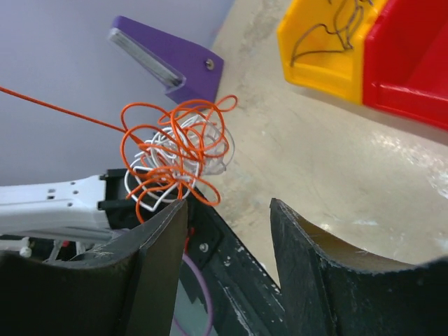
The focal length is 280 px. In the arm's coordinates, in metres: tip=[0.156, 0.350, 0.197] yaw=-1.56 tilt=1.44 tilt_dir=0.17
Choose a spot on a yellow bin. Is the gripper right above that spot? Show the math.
Yellow bin: pixel (320, 33)
Spot straight below the gripper: (372, 251)
Error right in the picture ≈ 0.016 m (as if seen from straight overhead; perspective puts the point's pixel left of the landing spot)
Error up in the picture ≈ 0.256 m
Picture right, in the arm's axes = (cos(yaw), sin(yaw)) = (cos(-1.56), sin(-1.56)) = (0.011, -1.000)
Picture up, in the arm's axes = (-sin(yaw), cos(yaw)) = (1.000, 0.011)
Move = error right * picture right + error up * picture up = 0.016 * (0.011, -1.000) + 0.256 * (1.000, 0.011) = (0.256, -0.013) m
Goal = tip + move = (0.156, 0.350) + (0.256, -0.013) = (0.412, 0.337) m
Distance to move = sqrt(0.256^2 + (-0.013)^2) = 0.256 m
Lined up (within 0.02 m)? 0.256 >= 0.02, so no
